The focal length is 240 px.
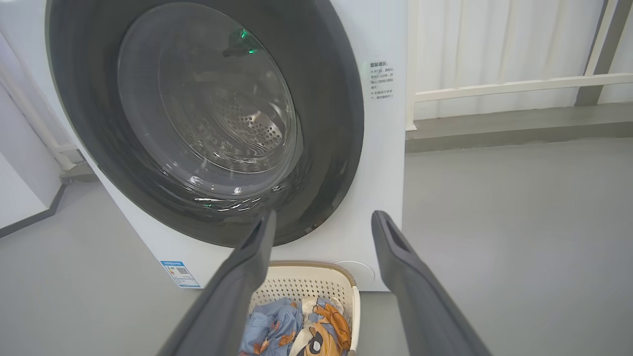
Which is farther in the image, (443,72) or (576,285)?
(443,72)

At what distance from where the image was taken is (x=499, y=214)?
29.32 inches

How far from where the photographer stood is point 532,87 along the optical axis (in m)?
1.056

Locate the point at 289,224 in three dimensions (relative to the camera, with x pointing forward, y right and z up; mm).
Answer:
(418, -44, -47)

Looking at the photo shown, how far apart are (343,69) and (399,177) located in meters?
0.195

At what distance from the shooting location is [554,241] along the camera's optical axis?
0.623 meters

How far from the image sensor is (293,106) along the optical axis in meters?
0.341

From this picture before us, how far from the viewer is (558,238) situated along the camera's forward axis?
0.629 meters

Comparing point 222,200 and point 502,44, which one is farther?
point 502,44

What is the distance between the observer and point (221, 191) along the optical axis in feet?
1.561

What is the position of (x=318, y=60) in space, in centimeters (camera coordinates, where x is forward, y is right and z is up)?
(27.4, 0.4, 15.5)

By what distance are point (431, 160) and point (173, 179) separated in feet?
3.352

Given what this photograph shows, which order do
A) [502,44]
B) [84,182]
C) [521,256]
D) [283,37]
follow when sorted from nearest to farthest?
[283,37] → [521,256] → [502,44] → [84,182]

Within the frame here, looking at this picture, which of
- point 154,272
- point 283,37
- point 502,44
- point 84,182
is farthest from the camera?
point 84,182

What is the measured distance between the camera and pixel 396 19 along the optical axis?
27.9 cm

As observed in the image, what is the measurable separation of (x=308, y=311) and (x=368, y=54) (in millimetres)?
485

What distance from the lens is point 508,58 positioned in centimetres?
102.2

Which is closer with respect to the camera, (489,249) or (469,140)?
(489,249)

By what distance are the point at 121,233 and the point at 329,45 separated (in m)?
1.175

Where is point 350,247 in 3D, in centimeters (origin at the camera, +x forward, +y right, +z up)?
(49.5, 7.1, -10.2)

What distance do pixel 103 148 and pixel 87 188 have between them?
154.4cm

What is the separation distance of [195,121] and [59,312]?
2.606 feet

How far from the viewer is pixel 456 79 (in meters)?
1.138
